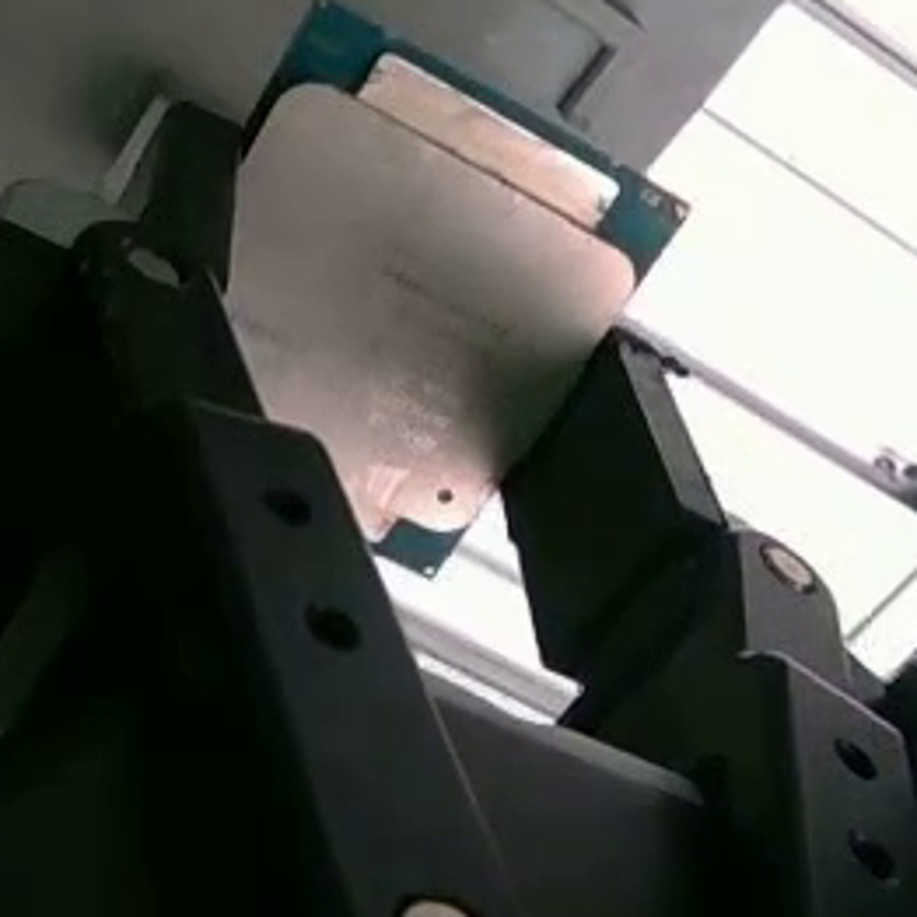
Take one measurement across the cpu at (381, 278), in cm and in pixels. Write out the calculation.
True span ≈ 4.2 cm
Opposite edges: (231, 178), (560, 397)
Apparent span = √((560 - 231)² + (397 - 178)²) = 395 px
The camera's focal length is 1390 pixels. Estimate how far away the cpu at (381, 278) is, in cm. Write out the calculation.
Distance from the camera = focal length · true span / apparent span = 1390 · 4.2 / 395 = 14.8 cm
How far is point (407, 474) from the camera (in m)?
0.15
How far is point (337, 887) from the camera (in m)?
0.06
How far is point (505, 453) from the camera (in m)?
0.15
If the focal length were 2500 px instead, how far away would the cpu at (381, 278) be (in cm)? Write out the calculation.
Distance from the camera = focal length · true span / apparent span = 2500 · 4.2 / 395 = 26.6 cm
